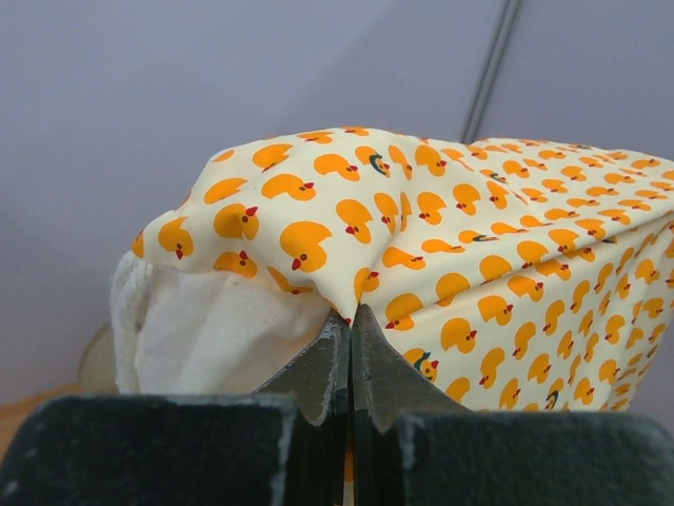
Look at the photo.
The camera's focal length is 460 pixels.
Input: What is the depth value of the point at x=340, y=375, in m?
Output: Roughly 0.089 m.
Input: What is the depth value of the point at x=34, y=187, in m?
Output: Roughly 0.594 m.
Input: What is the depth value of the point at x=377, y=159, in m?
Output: Roughly 0.167 m.
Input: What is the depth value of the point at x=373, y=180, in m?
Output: Roughly 0.158 m.
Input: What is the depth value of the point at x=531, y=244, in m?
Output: Roughly 0.184 m.
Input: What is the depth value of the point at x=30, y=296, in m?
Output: Roughly 0.668 m.
